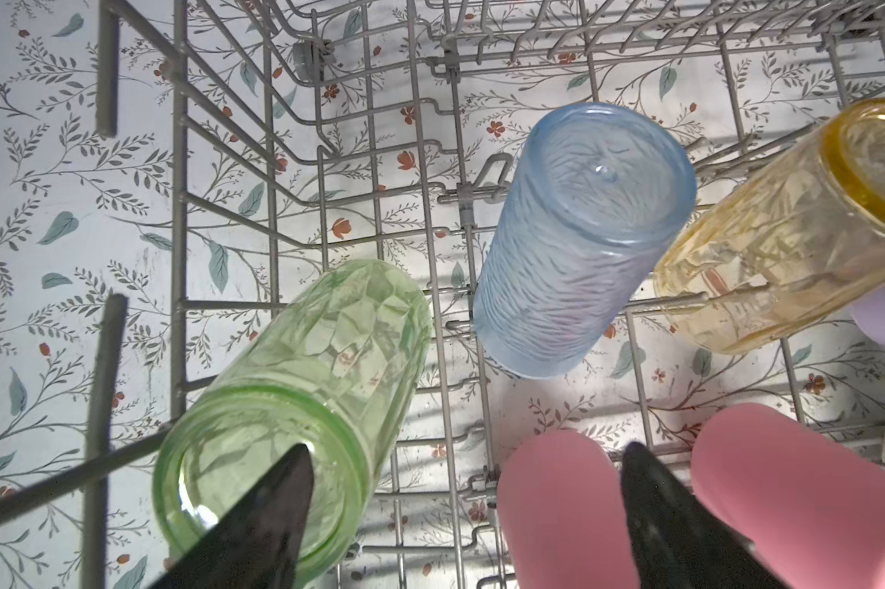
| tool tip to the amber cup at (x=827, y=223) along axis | 82 mm |
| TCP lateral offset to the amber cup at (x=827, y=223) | 148 mm right |
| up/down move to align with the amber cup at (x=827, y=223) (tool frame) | 24 mm up |
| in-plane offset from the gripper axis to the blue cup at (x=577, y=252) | 40 mm right, 23 mm up |
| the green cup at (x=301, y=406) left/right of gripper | left |
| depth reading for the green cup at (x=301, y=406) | 114 mm |
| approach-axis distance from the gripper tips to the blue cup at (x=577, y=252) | 60 mm |
